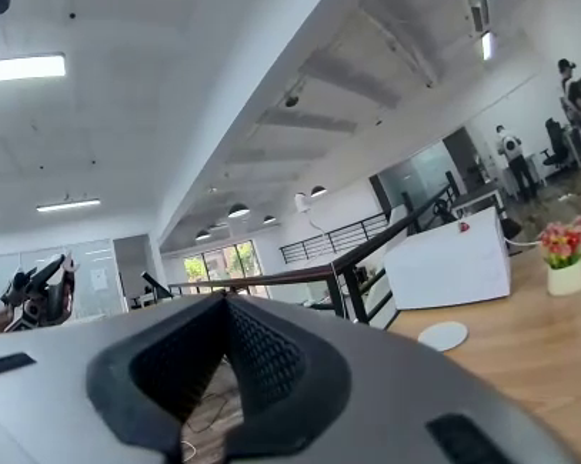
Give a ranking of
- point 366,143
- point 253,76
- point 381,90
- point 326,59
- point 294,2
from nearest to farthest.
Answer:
1. point 294,2
2. point 253,76
3. point 326,59
4. point 381,90
5. point 366,143

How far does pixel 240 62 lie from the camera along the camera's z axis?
1.206 m

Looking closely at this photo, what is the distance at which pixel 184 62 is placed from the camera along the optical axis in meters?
1.767

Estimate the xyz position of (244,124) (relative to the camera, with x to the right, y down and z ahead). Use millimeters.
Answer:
(-326, -828, 1509)

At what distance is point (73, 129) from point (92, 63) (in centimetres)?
136.8

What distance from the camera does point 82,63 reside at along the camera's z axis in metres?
1.177

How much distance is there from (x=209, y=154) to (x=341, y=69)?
3.182m

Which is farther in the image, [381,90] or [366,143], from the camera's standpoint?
[366,143]

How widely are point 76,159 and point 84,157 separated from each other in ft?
0.612

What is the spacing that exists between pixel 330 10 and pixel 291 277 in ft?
5.029

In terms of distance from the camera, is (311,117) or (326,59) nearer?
(326,59)

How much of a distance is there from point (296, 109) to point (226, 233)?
4757mm

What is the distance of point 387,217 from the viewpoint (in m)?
6.846

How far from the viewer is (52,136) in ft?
5.902

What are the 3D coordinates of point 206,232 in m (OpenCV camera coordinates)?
(-2.748, 0.058, 6.783)

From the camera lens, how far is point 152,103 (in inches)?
92.89

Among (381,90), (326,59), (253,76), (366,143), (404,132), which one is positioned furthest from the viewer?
(366,143)

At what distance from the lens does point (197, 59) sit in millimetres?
1603

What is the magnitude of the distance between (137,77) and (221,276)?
6.337 m

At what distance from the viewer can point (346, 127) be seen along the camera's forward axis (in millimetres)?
5994

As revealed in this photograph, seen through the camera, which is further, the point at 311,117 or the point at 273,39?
the point at 311,117

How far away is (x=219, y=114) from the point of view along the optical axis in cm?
154.8

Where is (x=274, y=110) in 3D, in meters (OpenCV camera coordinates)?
(-0.226, -2.487, 4.031)
